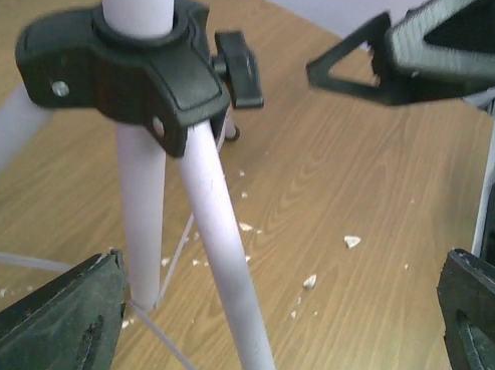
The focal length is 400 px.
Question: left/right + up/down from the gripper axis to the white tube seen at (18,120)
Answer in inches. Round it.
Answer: left: 3; up: 1

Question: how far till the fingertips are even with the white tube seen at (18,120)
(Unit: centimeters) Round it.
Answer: 4

